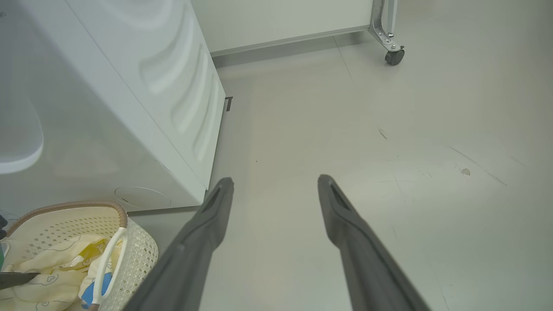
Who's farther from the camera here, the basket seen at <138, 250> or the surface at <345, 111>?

the surface at <345, 111>

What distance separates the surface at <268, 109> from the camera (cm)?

71.2 cm

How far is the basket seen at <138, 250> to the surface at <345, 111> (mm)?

613 mm

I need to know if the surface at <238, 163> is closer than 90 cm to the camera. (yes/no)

yes

